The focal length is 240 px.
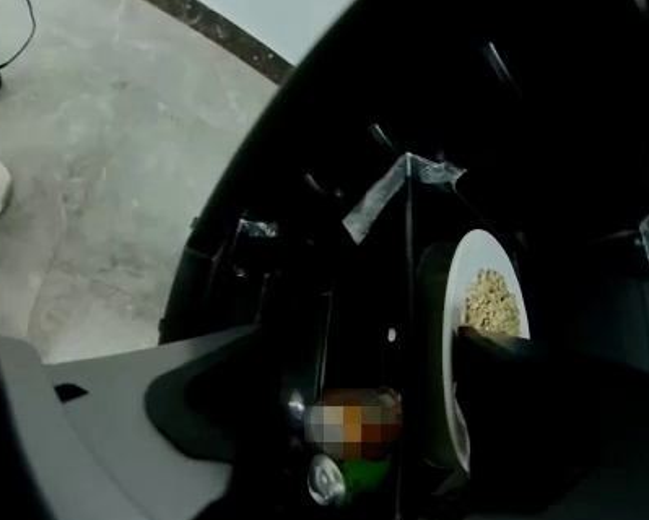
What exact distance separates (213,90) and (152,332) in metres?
0.539

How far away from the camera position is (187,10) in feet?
1.313

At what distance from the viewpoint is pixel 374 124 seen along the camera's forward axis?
0.377 ft

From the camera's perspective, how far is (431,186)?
0.134 metres

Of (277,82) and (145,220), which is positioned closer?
(145,220)

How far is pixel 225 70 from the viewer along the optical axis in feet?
1.680

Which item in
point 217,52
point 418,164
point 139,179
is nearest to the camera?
point 418,164

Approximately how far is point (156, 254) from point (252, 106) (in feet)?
1.407

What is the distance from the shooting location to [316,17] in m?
0.402

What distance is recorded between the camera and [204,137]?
487mm

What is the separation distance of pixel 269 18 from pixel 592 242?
0.758 meters

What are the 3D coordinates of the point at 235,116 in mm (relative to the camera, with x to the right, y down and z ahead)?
(-233, -341, 532)

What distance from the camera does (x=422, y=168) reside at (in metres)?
0.124

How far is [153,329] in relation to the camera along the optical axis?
404mm

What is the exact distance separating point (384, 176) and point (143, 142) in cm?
51.3

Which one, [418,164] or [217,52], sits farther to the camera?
[217,52]

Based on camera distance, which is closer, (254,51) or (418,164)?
(418,164)

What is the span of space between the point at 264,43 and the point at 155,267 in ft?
1.914

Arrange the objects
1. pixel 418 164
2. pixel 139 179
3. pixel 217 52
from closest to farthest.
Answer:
pixel 418 164
pixel 139 179
pixel 217 52

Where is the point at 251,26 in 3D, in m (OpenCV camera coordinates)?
(-0.212, -0.562, 0.443)

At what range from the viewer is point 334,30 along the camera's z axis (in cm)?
7.4

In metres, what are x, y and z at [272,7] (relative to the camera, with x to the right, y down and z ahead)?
(-0.152, -0.574, 0.392)

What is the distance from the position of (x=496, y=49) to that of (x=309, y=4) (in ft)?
1.931
